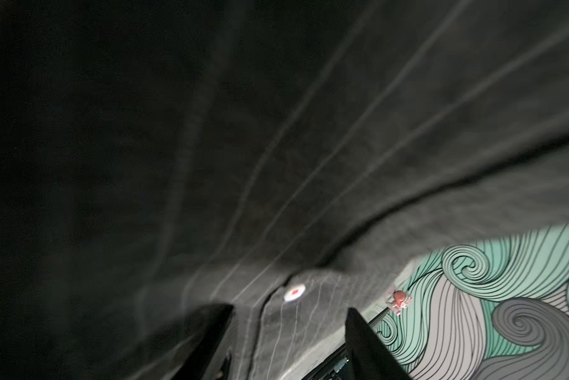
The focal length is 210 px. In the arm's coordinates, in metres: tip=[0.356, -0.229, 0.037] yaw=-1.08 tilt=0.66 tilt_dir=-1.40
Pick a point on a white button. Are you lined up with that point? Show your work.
White button: at (298, 289)
Where the gripper would land if lowered vertically: (272, 293)
Offset right in the image ≈ 0.015 m
Offset up in the image ≈ -0.010 m
Image right, in the arm's axes = (cos(yaw), sin(yaw)) = (cos(-1.08), sin(-1.08)) = (0.471, -0.882)
Image up, in the arm's axes = (-sin(yaw), cos(yaw)) = (0.882, 0.471)
Move = offset right × image right + offset up × image up = 0.015 × (0.471, -0.882) + (-0.010) × (0.882, 0.471) = (-0.002, -0.018) m
New position = tip + move = (0.356, -0.229) + (-0.002, -0.018) = (0.354, -0.247) m
Distance to move = √((-0.002)² + (-0.018)²) = 0.018 m
Lined up (within 0.02 m)? 0.018 < 0.02, so yes
